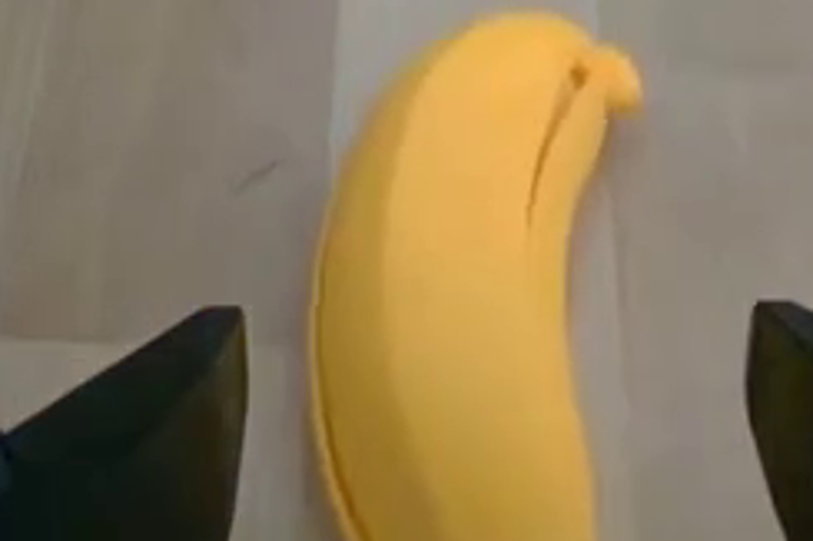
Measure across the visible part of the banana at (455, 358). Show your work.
Physical size ≈ 3.2 cm
Edge pixels: (311, 352), (573, 363)
Size in the image = √((573 − 311)² + (363 − 352)²) = 262 px
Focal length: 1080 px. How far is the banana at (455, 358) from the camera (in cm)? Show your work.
Depth = focal length × physical size / size in the image = 1080 × 3.2 / 262 = 13.2 cm
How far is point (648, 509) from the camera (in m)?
0.147
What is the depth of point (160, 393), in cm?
8.2
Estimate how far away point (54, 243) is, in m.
0.159
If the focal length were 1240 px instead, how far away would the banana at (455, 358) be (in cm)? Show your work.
Depth = focal length × physical size / size in the image = 1240 × 3.2 / 262 = 15.1 cm
